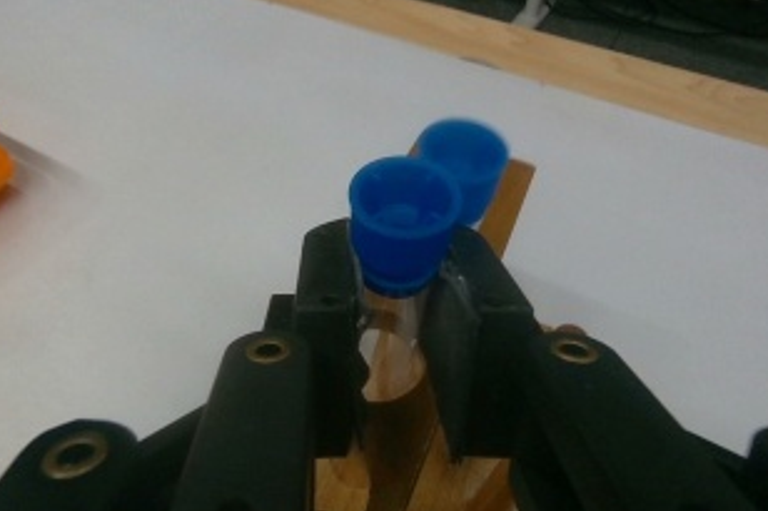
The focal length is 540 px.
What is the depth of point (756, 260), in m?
0.238
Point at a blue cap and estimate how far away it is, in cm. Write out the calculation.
Location: (405, 195)
Edge pixels: (405, 158), (405, 295)
Size in the image = 295 - 158 = 137 px
Actual size ≈ 2.0 cm
Depth = focal length × actual size / size in the image = 540 × 2.0 / 137 = 7.9 cm
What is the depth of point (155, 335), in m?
0.214
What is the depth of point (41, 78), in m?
0.330
